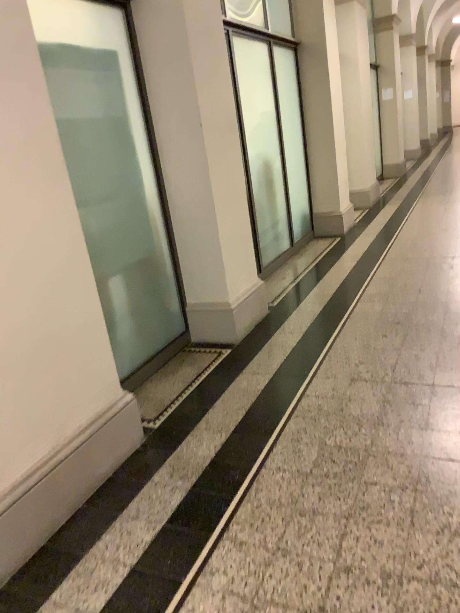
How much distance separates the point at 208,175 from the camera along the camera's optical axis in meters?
3.16

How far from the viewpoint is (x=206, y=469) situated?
2.16m

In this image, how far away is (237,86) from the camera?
437cm

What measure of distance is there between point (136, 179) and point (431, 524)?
2413mm

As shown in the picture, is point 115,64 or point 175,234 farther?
point 175,234

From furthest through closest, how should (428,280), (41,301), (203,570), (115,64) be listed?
(428,280) > (115,64) > (41,301) > (203,570)

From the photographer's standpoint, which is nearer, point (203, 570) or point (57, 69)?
point (203, 570)

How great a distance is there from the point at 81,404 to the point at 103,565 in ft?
2.11

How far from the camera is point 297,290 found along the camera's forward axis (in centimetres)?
435

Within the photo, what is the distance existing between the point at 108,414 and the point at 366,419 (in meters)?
1.18

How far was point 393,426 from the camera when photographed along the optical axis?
2262 mm

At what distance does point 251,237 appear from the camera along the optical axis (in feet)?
13.7

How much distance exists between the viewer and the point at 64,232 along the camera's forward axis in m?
2.05

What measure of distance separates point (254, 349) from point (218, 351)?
0.24 m

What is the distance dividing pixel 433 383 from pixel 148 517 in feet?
5.02

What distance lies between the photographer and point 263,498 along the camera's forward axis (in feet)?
6.34

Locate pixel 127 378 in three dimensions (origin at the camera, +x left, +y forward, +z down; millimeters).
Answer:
(596, 2980, 460)

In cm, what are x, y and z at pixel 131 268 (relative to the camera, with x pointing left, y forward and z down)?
(58, 307, -19)

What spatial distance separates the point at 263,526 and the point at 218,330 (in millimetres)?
1803

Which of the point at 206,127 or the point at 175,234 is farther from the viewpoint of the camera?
the point at 175,234

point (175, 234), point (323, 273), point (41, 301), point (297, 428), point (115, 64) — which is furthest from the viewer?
point (323, 273)

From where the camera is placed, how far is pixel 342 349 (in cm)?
313

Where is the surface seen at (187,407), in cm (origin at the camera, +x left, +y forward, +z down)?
(22, 271, 57)
